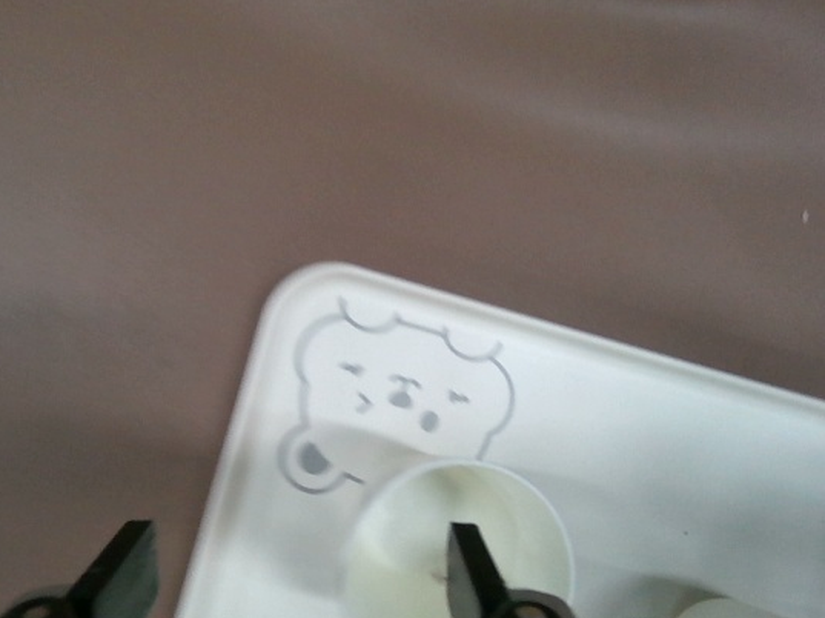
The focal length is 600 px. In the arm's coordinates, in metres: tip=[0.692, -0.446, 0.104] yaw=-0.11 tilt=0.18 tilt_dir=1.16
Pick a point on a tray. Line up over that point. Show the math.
Tray: pixel (679, 471)
Where the gripper would land: (304, 495)
Error right in the image ≈ 0.175 m
Error up in the image ≈ 0.006 m
Image right, in the arm's axes = (cos(yaw), sin(yaw)) = (cos(-0.11), sin(-0.11)) = (0.994, -0.110)
Image up, in the arm's axes = (-sin(yaw), cos(yaw)) = (0.110, 0.994)
Move = error right × image right + error up × image up = 0.175 × (0.994, -0.110) + 0.006 × (0.110, 0.994) = (0.175, -0.013) m
Goal = tip + move = (0.692, -0.446) + (0.175, -0.013) = (0.867, -0.459) m
Length of the move = √(0.175² + (-0.013)²) = 0.175 m
Already lined up (within 0.02 m)? 0.175 ≥ 0.02, so no
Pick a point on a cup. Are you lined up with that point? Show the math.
Cup: pixel (397, 546)
Where the gripper would land: (304, 495)
Error right in the image ≈ 0.042 m
Error up in the image ≈ -0.024 m
Image right, in the arm's axes = (cos(yaw), sin(yaw)) = (cos(-0.11), sin(-0.11)) = (0.994, -0.110)
Image up, in the arm's axes = (-sin(yaw), cos(yaw)) = (0.110, 0.994)
Move = error right × image right + error up × image up = 0.042 × (0.994, -0.110) + (-0.024) × (0.110, 0.994) = (0.039, -0.028) m
Goal = tip + move = (0.692, -0.446) + (0.039, -0.028) = (0.731, -0.474) m
Length of the move = √(0.039² + (-0.028)²) = 0.048 m
Lined up (within 0.02 m)? 0.048 ≥ 0.02, so no
